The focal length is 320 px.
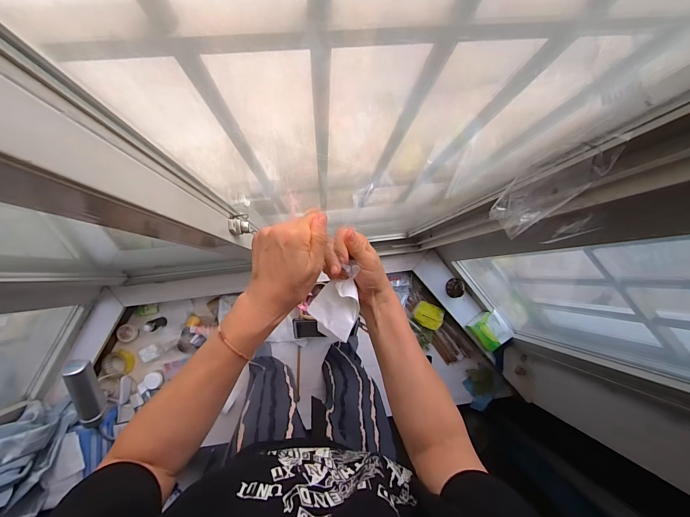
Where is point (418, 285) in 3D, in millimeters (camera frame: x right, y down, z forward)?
(316, 117, 1372)

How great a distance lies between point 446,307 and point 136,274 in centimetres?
124.3

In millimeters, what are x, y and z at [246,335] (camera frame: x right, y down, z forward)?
(-96, 75, 309)

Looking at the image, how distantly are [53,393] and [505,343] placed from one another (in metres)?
1.700

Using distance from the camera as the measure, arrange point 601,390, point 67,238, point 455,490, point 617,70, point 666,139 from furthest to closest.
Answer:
point 67,238, point 601,390, point 617,70, point 666,139, point 455,490

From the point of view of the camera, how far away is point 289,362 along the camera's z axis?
4.439ft

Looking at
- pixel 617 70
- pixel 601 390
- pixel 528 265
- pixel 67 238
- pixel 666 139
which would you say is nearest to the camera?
pixel 666 139

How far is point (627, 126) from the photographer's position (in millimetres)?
364

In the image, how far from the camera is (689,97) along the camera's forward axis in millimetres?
303

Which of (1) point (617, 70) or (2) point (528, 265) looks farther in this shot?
(2) point (528, 265)

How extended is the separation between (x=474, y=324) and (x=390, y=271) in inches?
15.60

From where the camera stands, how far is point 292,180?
128.3cm

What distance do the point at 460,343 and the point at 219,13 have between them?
1407 millimetres

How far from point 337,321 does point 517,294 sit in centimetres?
115.2

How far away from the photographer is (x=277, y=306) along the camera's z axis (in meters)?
0.315

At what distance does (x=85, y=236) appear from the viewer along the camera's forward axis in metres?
1.188

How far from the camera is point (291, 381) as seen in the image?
0.933 metres

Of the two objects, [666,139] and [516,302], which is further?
[516,302]

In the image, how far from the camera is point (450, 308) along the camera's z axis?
134.4 centimetres

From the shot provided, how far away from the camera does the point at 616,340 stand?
0.992 meters

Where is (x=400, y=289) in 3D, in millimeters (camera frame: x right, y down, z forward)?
(244, 135, 1392)

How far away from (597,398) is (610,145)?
99.3cm
